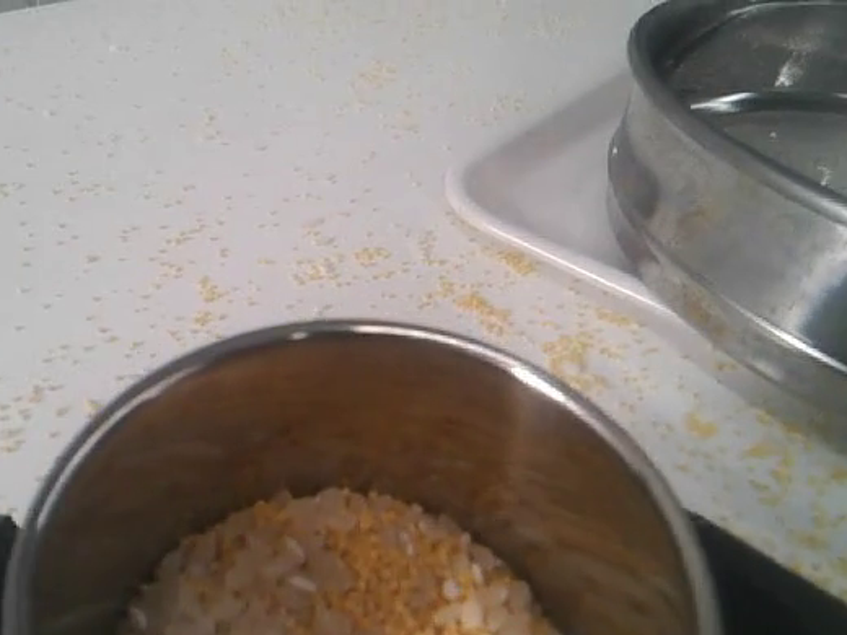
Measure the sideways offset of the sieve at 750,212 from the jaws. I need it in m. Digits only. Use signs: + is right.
+0.090

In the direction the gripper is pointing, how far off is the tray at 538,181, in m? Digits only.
0.175

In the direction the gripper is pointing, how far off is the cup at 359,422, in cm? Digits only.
1.6

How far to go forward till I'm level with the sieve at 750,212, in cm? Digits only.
7.4

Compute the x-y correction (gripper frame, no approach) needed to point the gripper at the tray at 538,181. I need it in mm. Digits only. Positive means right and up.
[+71, +31]

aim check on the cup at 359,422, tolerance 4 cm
Yep

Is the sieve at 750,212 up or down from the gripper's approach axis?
up

